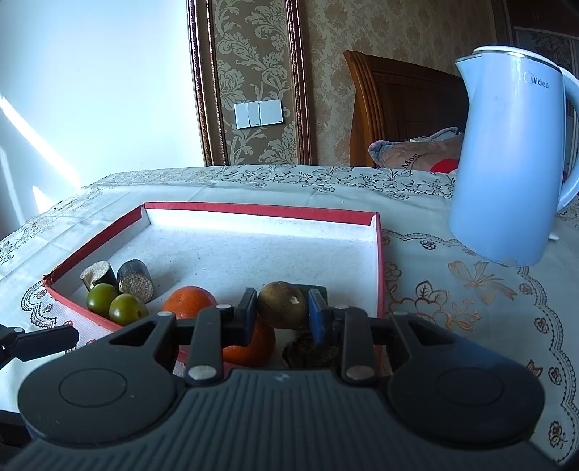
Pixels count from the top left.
1. Estimate depth: the pale blue electric kettle at (507,167). [mm]
~198 millimeters
2. What's the camera depth reading for the red-walled tray at (378,261), in mm?
~216 millimeters
3. distance from camera to point (245,157), in mm?
~952 millimeters
